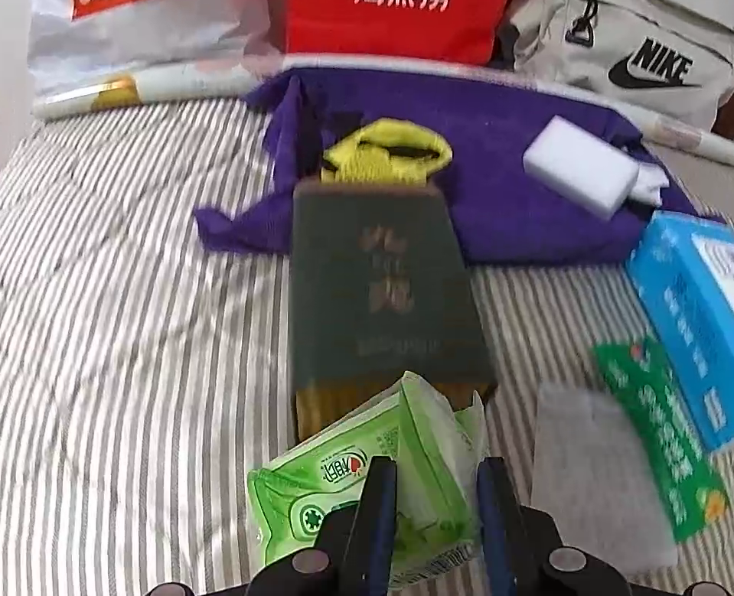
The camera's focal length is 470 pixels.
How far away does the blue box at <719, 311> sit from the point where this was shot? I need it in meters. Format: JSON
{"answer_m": 0.22}
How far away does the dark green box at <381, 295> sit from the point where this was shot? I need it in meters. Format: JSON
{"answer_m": 0.19}
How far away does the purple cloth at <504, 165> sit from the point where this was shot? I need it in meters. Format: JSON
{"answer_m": 0.37}
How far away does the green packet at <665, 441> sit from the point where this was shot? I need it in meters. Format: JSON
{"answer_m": 0.22}
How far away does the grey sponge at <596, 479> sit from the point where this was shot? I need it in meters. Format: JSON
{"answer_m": 0.21}
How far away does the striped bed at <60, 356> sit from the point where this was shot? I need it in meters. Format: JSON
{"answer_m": 0.23}
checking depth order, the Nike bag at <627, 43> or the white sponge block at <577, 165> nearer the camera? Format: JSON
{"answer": "white sponge block"}
